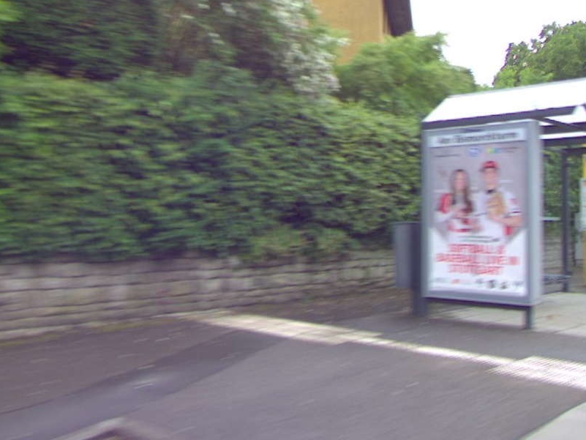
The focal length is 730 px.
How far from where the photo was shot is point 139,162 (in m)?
8.10

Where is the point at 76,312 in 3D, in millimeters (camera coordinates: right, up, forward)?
(-2370, -987, 7752)

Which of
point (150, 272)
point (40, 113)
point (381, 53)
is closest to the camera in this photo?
point (40, 113)

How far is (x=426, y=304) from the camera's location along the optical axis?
955 centimetres

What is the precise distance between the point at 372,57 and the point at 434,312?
16.7ft

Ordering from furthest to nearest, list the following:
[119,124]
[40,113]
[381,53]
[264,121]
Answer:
[381,53], [264,121], [119,124], [40,113]

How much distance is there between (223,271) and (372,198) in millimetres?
3187

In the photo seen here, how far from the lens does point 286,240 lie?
1031cm

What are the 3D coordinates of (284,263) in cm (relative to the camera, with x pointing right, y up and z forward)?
(-13, -60, 1053)

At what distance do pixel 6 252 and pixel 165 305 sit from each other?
231 cm

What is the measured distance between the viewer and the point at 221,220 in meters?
9.26

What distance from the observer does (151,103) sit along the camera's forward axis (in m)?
8.25

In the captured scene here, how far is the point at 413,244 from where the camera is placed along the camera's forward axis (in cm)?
953

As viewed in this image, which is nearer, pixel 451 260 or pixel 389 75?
pixel 451 260

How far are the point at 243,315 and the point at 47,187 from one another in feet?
9.73

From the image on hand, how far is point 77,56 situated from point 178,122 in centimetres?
139

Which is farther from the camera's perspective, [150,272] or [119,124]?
[150,272]

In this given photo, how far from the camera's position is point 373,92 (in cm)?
1418

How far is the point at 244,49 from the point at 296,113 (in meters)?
1.64

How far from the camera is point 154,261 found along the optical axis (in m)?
8.62

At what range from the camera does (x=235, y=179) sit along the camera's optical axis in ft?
30.3

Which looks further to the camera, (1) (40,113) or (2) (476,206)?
(2) (476,206)

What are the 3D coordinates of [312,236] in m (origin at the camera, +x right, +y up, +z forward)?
(0.27, -0.24, 11.03)
